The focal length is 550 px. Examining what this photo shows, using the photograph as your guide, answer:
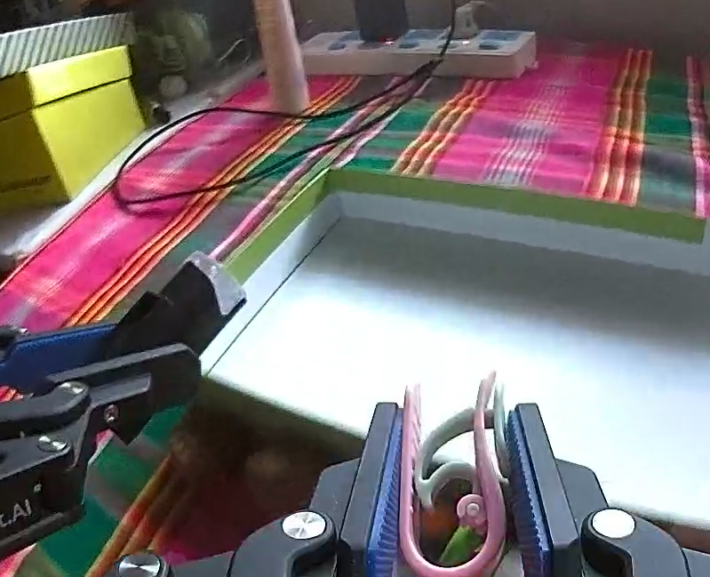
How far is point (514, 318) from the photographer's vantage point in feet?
0.775

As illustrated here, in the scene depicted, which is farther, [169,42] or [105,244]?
[169,42]

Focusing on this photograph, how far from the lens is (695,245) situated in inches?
8.47

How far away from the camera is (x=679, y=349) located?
199 millimetres

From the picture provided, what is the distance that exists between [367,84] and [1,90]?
1.151ft

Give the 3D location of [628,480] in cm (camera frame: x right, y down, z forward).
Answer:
(9.4, 6.9, 16.6)

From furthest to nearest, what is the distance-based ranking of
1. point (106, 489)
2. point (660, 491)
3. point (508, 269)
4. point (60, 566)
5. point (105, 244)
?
point (105, 244)
point (508, 269)
point (106, 489)
point (60, 566)
point (660, 491)

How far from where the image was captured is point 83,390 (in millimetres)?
126

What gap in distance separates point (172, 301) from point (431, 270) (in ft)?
0.462

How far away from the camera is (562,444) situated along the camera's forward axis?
185 mm

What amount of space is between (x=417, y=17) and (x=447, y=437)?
24.46 inches

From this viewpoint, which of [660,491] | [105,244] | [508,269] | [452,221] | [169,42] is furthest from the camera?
[169,42]

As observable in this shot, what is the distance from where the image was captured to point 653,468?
166mm

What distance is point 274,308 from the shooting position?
0.908 ft

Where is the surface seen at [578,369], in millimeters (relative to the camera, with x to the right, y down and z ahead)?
(90, 33, 207)

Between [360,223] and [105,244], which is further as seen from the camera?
[105,244]

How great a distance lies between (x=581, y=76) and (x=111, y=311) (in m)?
0.421

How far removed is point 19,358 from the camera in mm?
150

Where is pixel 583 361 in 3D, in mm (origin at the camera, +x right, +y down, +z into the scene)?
(93, 30, 209)

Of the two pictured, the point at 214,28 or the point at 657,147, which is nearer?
the point at 657,147

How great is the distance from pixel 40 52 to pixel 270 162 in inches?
10.12

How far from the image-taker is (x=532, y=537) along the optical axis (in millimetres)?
78

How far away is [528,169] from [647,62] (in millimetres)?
250
